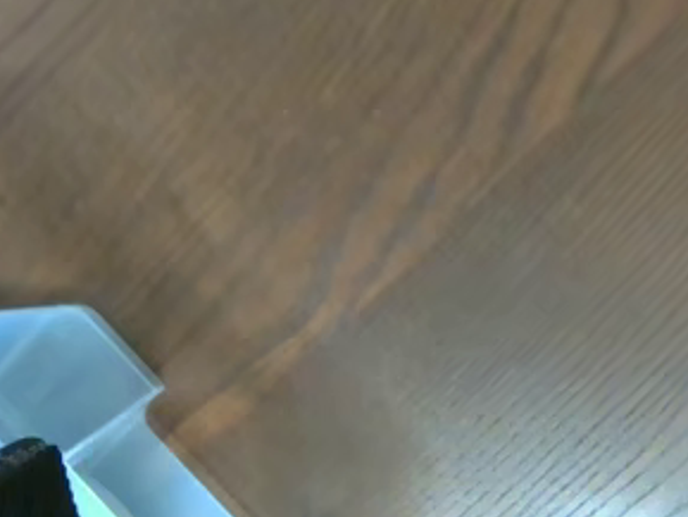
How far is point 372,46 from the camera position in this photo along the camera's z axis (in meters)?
0.36

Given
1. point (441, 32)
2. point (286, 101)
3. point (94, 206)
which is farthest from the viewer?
point (94, 206)

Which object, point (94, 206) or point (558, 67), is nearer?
point (558, 67)

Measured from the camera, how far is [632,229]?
0.33 metres

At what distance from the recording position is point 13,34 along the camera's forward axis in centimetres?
40.9

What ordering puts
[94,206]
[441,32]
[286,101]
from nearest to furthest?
[441,32]
[286,101]
[94,206]

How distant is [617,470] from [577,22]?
20.3cm

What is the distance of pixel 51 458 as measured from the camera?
10.4 centimetres

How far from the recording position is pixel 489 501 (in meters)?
0.36

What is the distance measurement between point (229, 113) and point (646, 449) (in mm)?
250

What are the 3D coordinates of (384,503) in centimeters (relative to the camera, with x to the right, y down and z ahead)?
(2.1, 11.8, 37.7)

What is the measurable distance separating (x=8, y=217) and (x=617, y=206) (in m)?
0.31

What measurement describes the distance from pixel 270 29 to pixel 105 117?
3.79 inches

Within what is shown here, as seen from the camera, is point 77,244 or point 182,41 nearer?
point 182,41

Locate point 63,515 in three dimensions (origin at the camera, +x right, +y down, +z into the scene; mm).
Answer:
(-36, 33, 105)

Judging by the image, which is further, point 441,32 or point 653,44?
point 441,32

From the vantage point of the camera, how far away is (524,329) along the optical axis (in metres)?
0.35

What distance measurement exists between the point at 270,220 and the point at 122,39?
117 mm

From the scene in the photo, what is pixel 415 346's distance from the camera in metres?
0.36

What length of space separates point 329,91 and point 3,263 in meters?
0.20

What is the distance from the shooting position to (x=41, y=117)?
0.41m

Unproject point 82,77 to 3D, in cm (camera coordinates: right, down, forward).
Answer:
(-13.0, -9.1, 40.0)

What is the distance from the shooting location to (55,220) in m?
0.41
